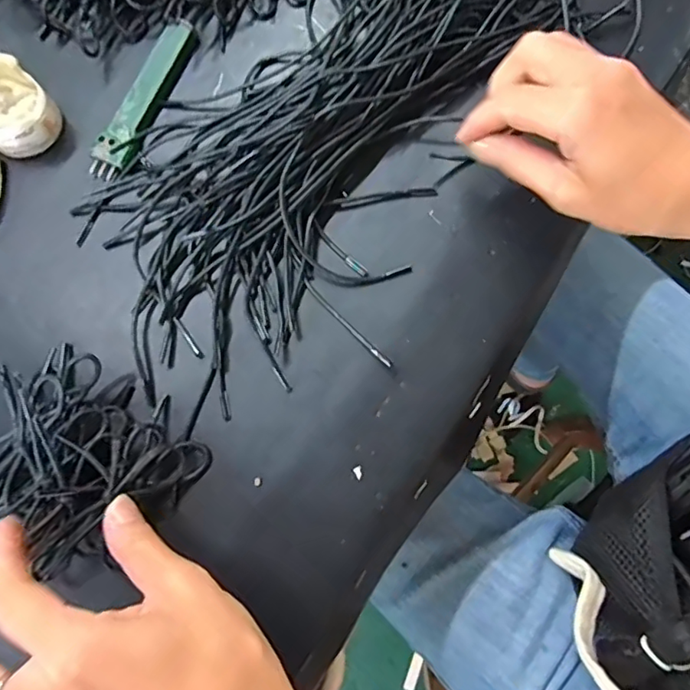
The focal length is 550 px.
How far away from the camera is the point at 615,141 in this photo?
0.225 meters

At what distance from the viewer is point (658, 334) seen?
15.68 inches

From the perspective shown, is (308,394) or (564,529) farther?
(564,529)

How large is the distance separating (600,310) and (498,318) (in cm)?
15.5

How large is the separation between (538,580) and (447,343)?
19.5 cm

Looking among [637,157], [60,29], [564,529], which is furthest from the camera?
[564,529]

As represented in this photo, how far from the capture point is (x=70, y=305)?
324 mm

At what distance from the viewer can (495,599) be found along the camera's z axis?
0.371 metres

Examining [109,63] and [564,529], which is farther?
[564,529]

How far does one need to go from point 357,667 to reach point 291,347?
849mm

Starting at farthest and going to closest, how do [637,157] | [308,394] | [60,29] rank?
[60,29]
[308,394]
[637,157]

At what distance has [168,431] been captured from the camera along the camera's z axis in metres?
0.300

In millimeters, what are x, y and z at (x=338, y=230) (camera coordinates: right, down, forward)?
(-3, -67, 320)

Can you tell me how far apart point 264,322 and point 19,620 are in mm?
168

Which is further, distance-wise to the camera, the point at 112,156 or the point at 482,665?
the point at 482,665

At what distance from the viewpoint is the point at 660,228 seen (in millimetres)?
238

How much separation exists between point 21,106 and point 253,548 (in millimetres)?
275

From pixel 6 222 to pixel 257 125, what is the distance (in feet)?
0.535

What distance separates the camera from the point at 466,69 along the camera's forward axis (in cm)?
32.5

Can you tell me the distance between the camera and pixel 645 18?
327 millimetres

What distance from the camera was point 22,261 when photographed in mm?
332

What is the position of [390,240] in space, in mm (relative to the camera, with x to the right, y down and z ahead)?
(27, -61, 315)

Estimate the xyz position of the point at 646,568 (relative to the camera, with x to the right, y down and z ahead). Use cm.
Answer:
(18.1, 13.3, 32.3)
